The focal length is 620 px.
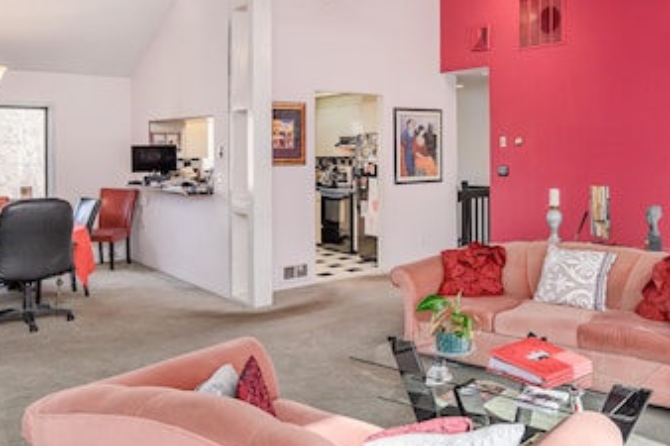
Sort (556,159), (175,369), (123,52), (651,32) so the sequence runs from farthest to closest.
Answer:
(123,52) → (556,159) → (651,32) → (175,369)

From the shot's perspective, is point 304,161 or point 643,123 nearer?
point 643,123

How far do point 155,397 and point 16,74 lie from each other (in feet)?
23.5

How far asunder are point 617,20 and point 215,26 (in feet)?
12.9

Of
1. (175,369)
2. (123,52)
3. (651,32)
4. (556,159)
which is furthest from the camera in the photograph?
(123,52)

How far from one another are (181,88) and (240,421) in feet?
20.2

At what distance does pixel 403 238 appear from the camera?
720 centimetres

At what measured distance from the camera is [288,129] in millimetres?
6238

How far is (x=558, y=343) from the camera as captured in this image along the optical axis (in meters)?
3.46

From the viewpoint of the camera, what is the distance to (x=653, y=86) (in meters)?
4.90

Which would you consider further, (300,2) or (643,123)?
(300,2)

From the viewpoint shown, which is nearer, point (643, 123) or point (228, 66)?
point (643, 123)

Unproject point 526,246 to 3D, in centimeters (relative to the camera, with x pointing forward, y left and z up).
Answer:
(436, -138, -17)

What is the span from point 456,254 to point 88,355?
2657 millimetres

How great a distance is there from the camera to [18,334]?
5.48m

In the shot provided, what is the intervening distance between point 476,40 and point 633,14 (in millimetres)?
1917

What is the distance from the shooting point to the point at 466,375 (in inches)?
113

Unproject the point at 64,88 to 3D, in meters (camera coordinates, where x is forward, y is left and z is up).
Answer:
(8.08, 3.19, 1.67)

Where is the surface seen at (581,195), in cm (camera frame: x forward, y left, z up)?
(559, -233, 25)

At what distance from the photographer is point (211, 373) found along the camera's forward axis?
2553 mm

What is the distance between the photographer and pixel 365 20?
663 cm

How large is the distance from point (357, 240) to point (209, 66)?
2.95m

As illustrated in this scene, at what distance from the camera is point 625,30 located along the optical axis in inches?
199
